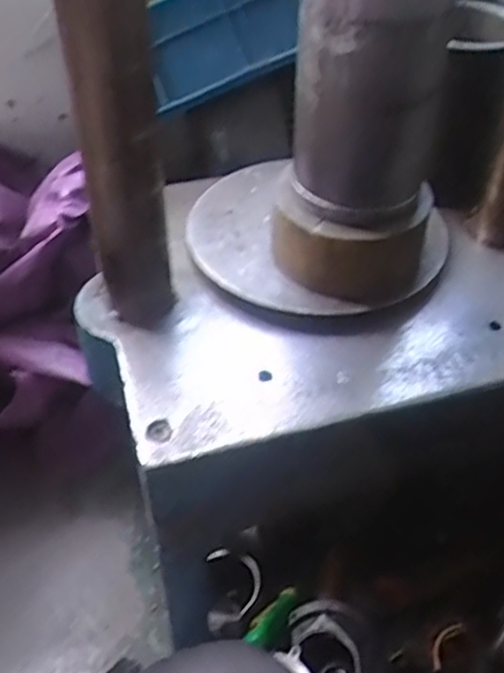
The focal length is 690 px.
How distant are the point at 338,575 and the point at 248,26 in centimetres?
68.3

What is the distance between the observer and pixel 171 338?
2.085ft

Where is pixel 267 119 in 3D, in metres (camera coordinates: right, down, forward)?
(0.020, -0.293, 0.917)

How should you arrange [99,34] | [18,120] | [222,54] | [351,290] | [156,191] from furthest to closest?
1. [18,120]
2. [222,54]
3. [351,290]
4. [156,191]
5. [99,34]

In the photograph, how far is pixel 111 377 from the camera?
59.8 centimetres

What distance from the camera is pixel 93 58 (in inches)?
18.59

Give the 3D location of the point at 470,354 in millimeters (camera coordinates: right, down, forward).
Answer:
(194, 16, 609)

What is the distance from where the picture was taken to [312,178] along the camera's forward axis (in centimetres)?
61.1

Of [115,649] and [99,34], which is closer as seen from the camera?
[99,34]

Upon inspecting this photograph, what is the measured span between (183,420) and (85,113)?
248mm

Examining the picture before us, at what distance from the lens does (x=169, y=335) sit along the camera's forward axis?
0.64 meters

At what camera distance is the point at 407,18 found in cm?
47.3

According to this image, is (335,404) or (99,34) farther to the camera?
(335,404)

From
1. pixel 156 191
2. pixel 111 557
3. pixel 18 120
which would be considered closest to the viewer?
pixel 156 191

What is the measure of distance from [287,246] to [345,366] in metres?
0.12

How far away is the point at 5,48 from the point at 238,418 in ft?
2.48

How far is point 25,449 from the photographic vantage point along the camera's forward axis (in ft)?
3.41

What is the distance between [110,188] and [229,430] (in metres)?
0.21

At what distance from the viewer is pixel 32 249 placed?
0.86 metres

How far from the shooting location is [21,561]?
0.93m

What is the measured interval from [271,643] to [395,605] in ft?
0.71

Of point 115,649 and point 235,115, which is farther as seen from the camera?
point 235,115

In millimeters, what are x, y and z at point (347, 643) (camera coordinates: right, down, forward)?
(105, 337, 773)
